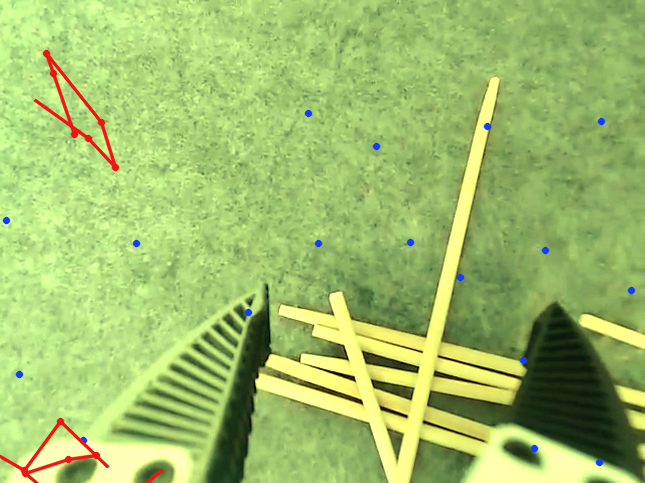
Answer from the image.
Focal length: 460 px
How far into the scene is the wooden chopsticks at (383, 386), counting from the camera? Depth: 16.7 centimetres.
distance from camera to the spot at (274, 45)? It's about 17.6 centimetres away.
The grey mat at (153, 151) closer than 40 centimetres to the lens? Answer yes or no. yes
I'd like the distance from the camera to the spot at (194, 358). 10.2 centimetres.
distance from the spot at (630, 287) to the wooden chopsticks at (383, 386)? I'd say 10.6 centimetres.
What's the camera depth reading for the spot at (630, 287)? Approximately 18.1 centimetres.
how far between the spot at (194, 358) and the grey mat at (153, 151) Roughly 9.7 centimetres.
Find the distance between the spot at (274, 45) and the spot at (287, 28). About 0.9 centimetres, straight-line.
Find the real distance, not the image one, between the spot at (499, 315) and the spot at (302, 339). 7.6 centimetres
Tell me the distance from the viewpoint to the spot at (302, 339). Maybe 16.9 centimetres.
